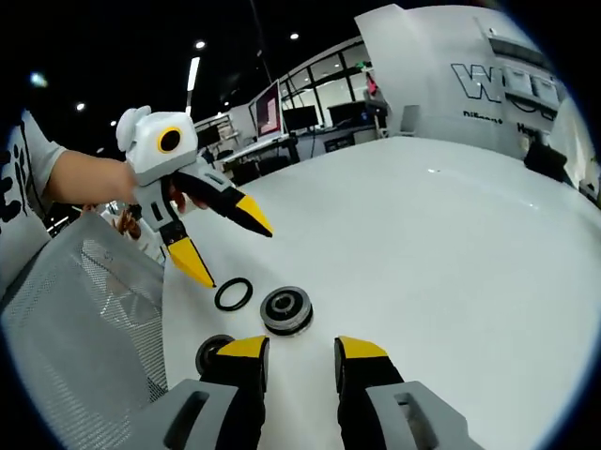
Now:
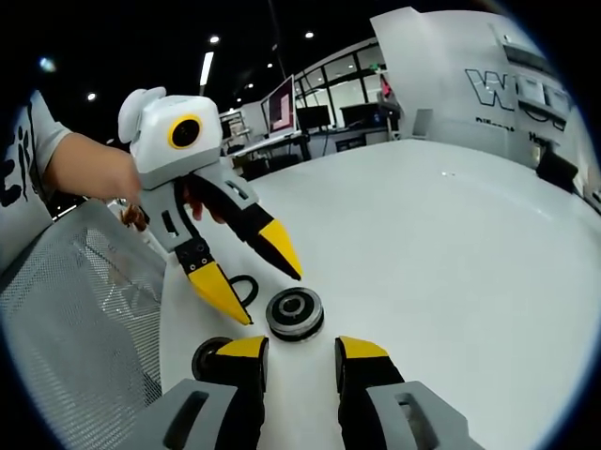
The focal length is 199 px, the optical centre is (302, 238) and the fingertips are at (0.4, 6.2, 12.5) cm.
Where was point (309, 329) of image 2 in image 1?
[300, 323]
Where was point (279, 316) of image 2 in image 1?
[272, 313]
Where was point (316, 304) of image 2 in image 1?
[305, 300]
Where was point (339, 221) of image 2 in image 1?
[327, 222]
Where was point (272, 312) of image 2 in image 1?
[266, 310]
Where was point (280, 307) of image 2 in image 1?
[272, 304]
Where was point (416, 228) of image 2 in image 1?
[402, 225]
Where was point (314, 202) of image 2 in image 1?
[302, 204]
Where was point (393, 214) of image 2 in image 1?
[380, 212]
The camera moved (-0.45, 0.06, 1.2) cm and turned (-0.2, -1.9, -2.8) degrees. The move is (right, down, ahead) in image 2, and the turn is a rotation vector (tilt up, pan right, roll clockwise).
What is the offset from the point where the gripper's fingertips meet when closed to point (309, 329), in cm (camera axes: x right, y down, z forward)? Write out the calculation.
Match in image 1: (300, 323)
Lens distortion: small
Without the rotation = (300, 323) rotated by (0.2, 1.9, 2.8) degrees = (302, 322)
Shift in x = 302 − 309 = -7 px, too small to triangulate
Depth ≈ 12.5 cm
Right of the camera ≈ 0.5 cm
Down from the camera ≈ 6.2 cm
Offset = (right, down, depth) − fingertips = (0.5, 6.2, 12.5) − (0.4, 6.2, 12.5) = (0.1, 0.0, 0.0) cm
Would closing now pinch that exact spot? yes
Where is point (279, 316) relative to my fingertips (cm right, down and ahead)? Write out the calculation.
Match in image 1: (272, 313)
Lens distortion: small
Without the rotation = (272, 313) rotated by (0.2, 1.9, 2.8) degrees = (275, 310)
Shift in y = 310 − 316 = -6 px, too small to triangulate
Depth ≈ 13.3 cm
Right of the camera ≈ -1.6 cm
Down from the camera ≈ 5.5 cm
Offset = (right, down, depth) − fingertips = (-1.6, 5.5, 13.3) − (0.4, 6.2, 12.5) = (-2.0, -0.7, 0.8) cm
Would closing now pinch that exact spot? maybe
